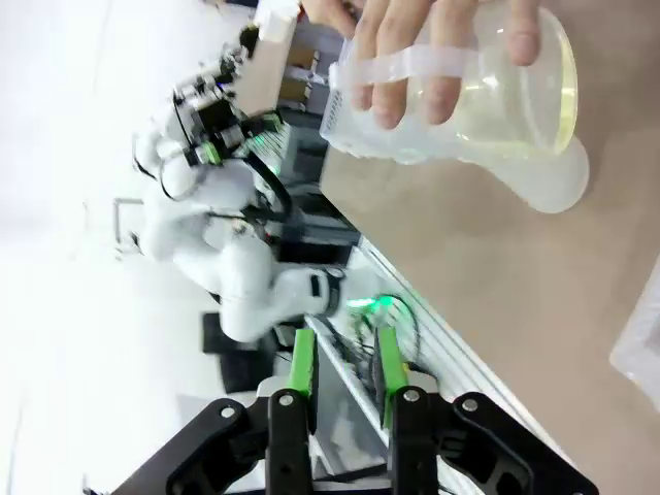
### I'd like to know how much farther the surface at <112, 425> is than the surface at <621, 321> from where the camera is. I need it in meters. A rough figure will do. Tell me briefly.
Just about 2.0 metres.

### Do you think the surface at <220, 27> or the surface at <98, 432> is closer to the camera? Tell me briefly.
Going with the surface at <98, 432>.

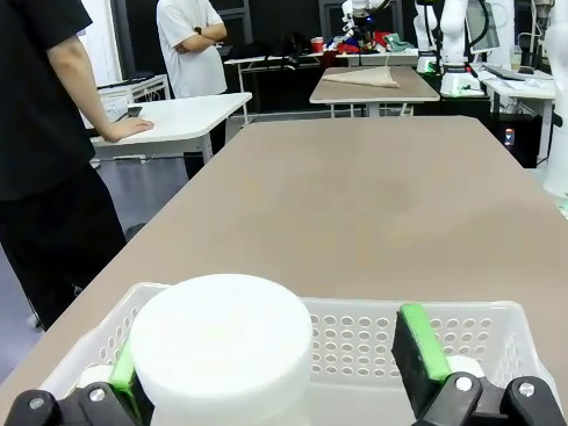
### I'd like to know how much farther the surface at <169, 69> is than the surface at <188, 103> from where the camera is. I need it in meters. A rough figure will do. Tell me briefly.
Just about 0.8 metres.

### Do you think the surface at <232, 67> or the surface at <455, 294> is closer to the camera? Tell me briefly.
Going with the surface at <455, 294>.

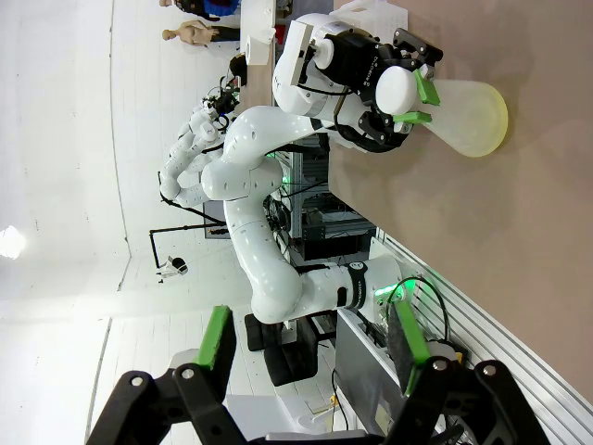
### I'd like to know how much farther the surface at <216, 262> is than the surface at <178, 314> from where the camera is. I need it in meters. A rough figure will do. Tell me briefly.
Just about 1.0 metres.

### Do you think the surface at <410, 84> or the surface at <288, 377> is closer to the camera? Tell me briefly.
Going with the surface at <410, 84>.

